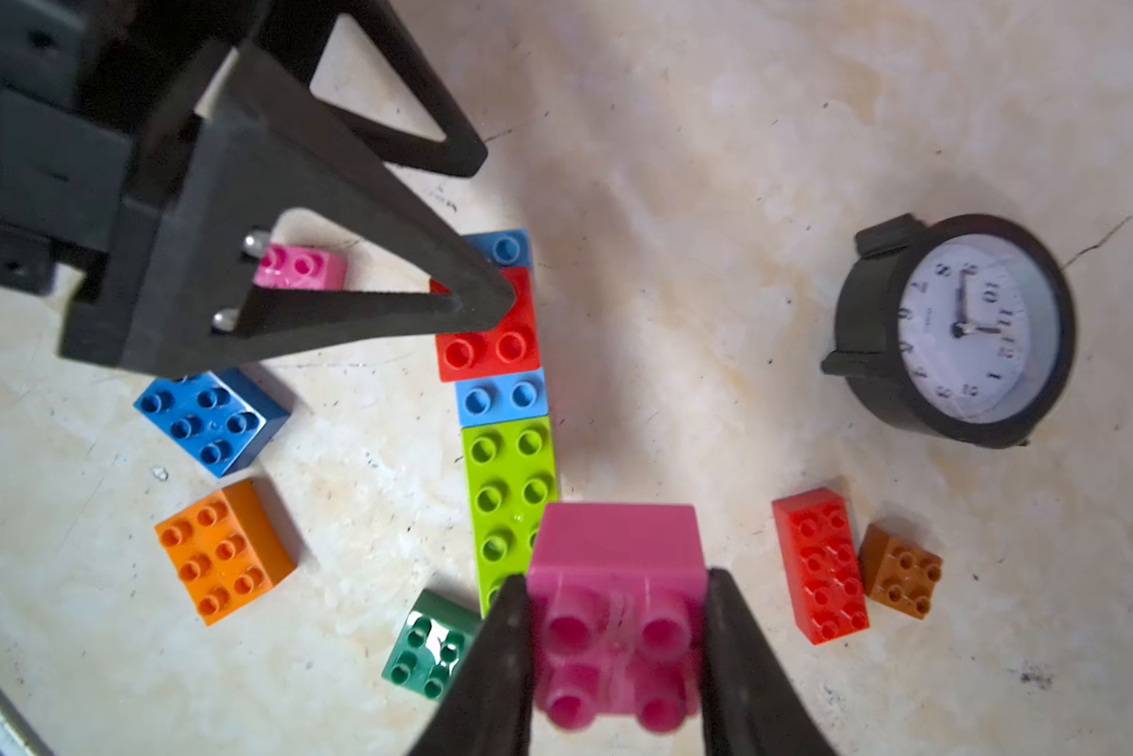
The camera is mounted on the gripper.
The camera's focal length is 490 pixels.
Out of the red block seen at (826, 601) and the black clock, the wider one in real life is the black clock.
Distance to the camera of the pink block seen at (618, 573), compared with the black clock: closer.
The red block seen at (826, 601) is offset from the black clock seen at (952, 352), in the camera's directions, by 6.9 centimetres to the left, 11.6 centimetres down and 0.9 centimetres back.
